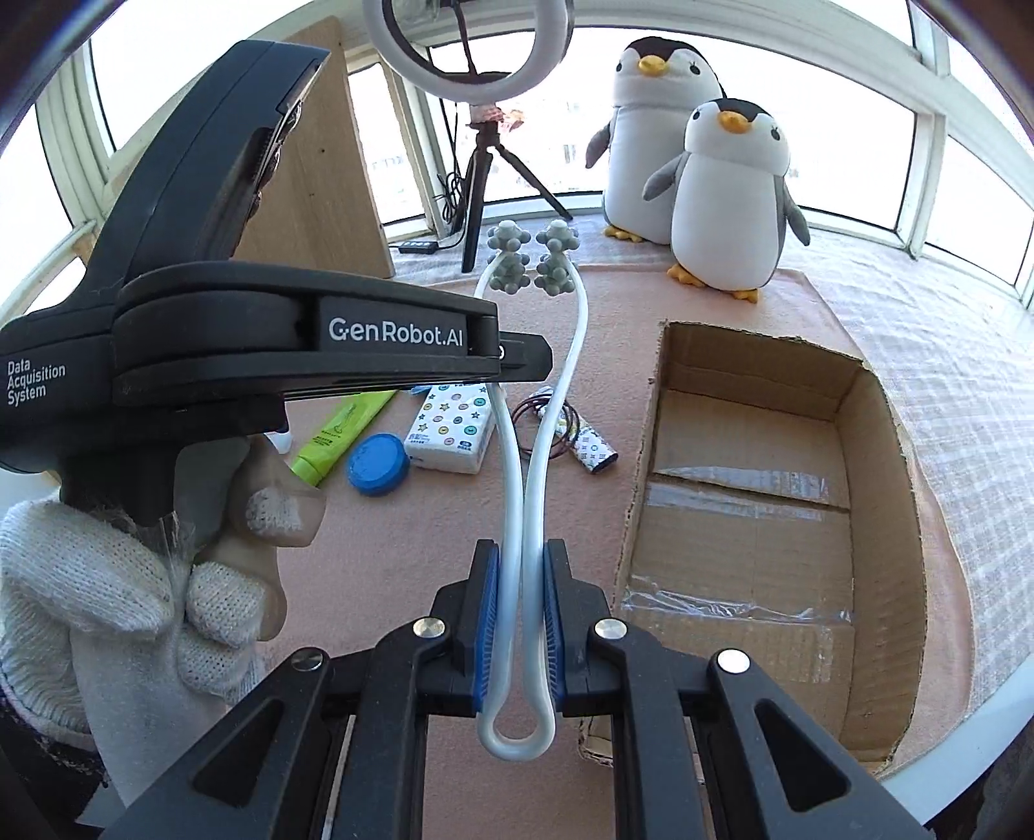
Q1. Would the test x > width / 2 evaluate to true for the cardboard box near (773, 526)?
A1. Yes.

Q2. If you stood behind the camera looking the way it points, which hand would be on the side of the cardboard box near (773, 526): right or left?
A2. Right.

